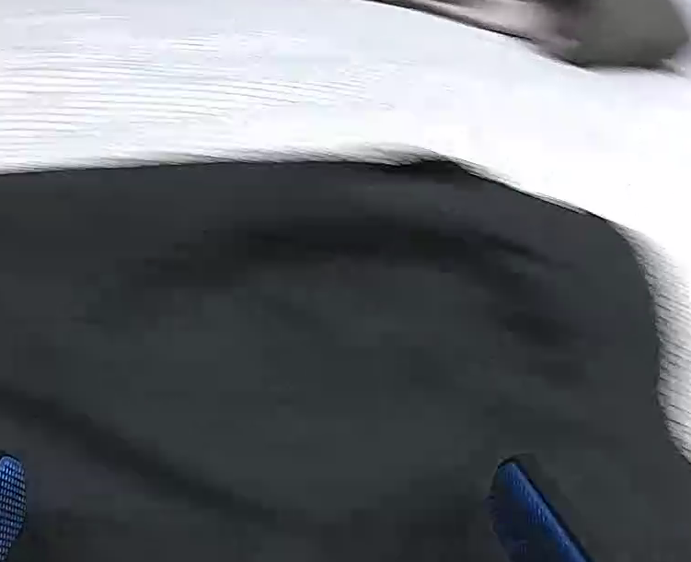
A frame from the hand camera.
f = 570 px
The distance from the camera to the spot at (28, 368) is 146 mm.
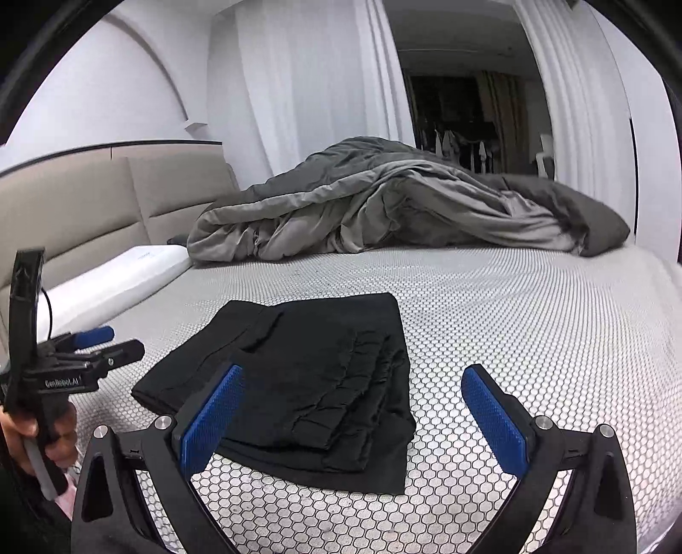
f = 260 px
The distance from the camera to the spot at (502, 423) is 69 mm.
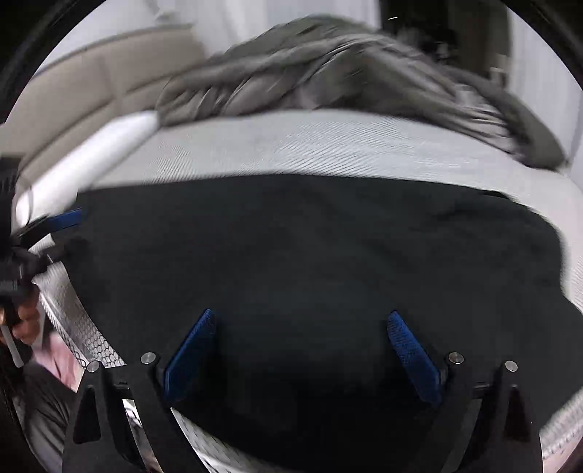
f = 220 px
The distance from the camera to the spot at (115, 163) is 565 mm.
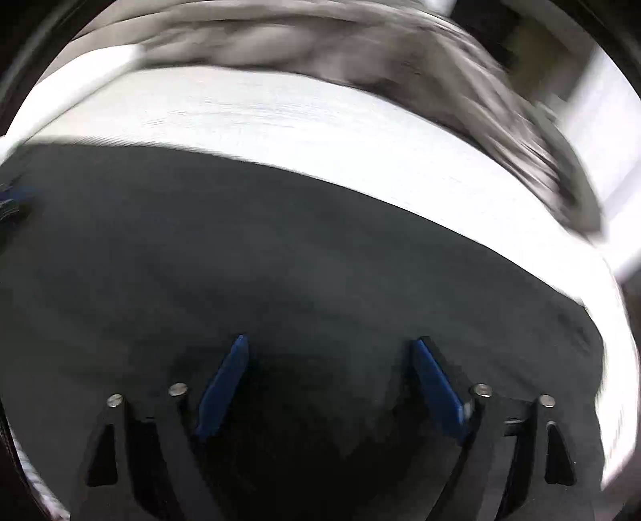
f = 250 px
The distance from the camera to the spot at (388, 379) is 112 mm.
